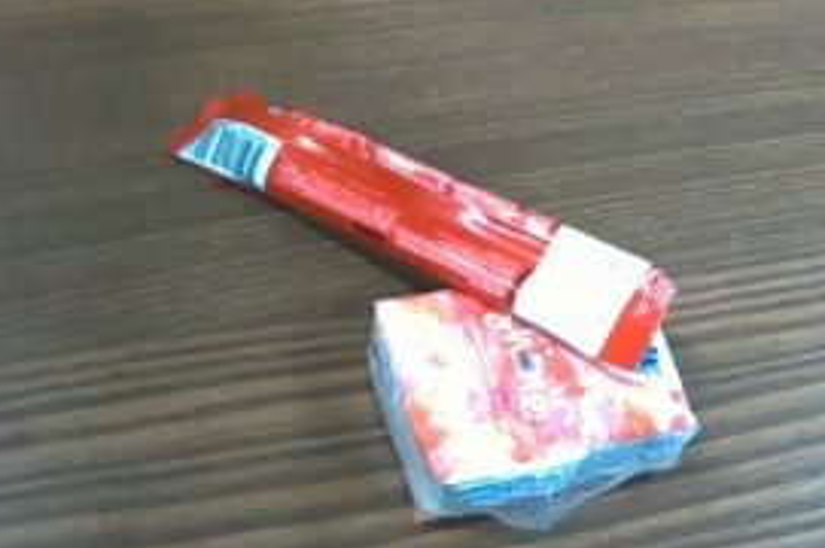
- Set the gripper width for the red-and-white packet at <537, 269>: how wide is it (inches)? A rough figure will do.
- 1 inch
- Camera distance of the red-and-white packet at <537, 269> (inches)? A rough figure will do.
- 10 inches
